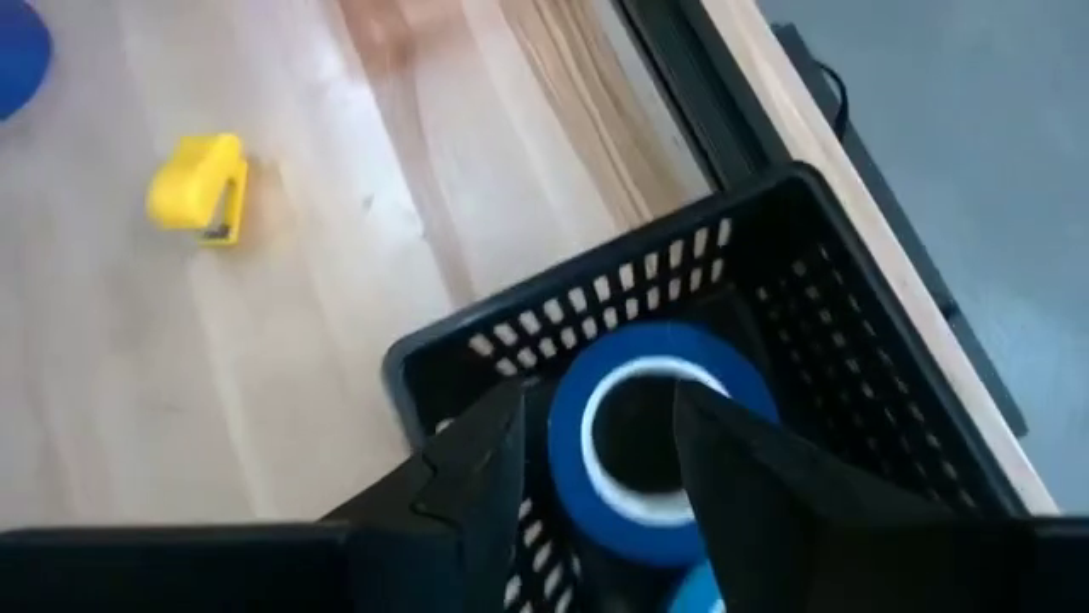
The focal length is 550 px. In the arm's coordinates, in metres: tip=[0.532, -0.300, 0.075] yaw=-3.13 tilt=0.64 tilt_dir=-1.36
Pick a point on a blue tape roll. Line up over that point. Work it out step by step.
Blue tape roll: pixel (640, 525)
Where the gripper would land: (615, 415)
Error right in the image ≈ 0.007 m
Error up in the image ≈ -0.028 m
Image right, in the arm's axes = (cos(yaw), sin(yaw)) = (cos(-3.13), sin(-3.13)) = (-1.000, -0.012)
Image up, in the arm's axes = (-sin(yaw), cos(yaw)) = (0.012, -1.000)
Move = error right × image right + error up × image up = 0.007 × (-1.000, -0.012) + (-0.028) × (0.012, -1.000) = (-0.007, 0.028) m
Goal = tip + move = (0.532, -0.300) + (-0.007, 0.028) = (0.525, -0.272) m
Length of the move = √((-0.007)² + 0.028²) = 0.029 m
Lined up before moving (within 0.02 m)? 0.029 ≥ 0.02, so no
